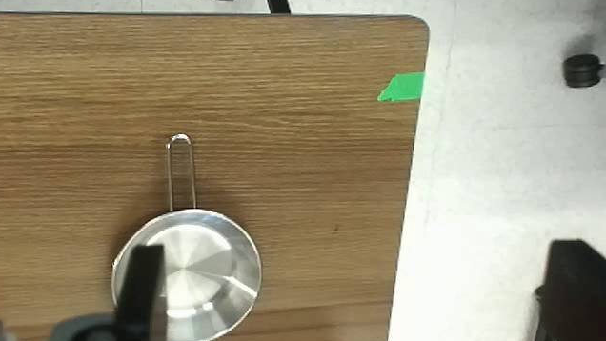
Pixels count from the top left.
| distance from camera to the pan @ (x=218, y=269) | 63.1 cm |
| distance from camera to the spot at (x=206, y=133) | 59.1 cm |
| distance from camera to the spot at (x=77, y=83) | 54.7 cm |
| distance from camera to the spot at (x=595, y=304) | 14.7 cm |
| distance from camera to the spot at (x=179, y=37) | 55.7 cm |
| distance from camera to the spot at (x=411, y=35) | 59.7 cm |
